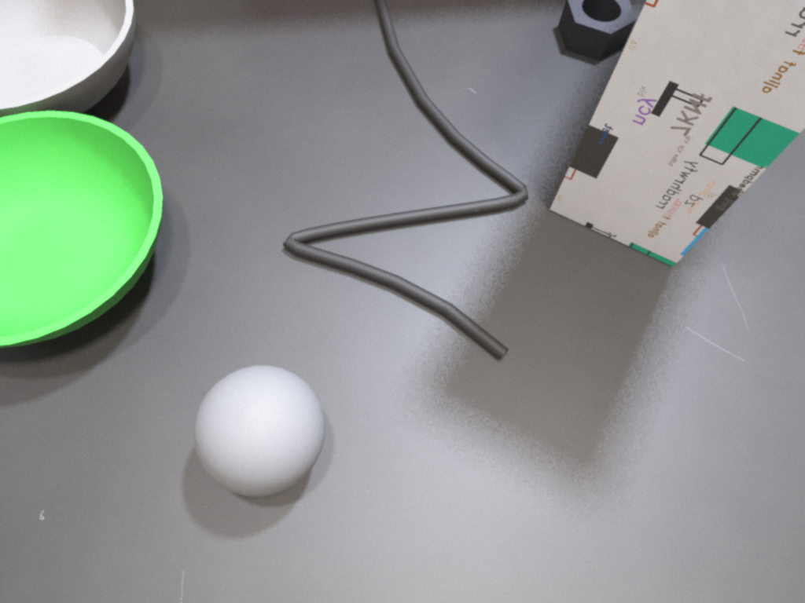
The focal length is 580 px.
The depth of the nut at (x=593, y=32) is 29.3 cm.
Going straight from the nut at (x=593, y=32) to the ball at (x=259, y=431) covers 25.3 cm.
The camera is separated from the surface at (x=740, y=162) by 19.4 cm.
